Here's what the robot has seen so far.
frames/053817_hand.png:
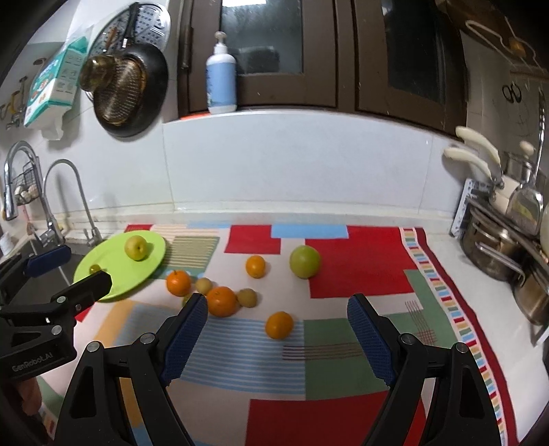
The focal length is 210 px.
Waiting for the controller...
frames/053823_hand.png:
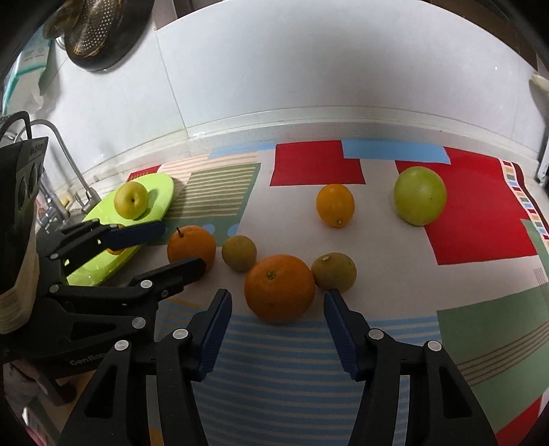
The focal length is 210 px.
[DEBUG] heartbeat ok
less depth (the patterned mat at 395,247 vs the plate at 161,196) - the patterned mat
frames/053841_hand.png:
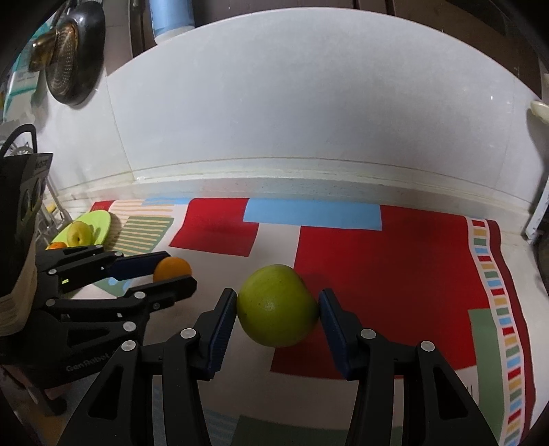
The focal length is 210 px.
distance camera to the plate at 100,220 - 10.7 inches
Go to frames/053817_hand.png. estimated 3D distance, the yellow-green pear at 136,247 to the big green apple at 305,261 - 12.0 inches
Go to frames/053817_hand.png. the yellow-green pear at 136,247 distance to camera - 13.0 inches
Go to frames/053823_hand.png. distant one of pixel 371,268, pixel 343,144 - pixel 343,144
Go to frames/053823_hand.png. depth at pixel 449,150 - 8.2 inches
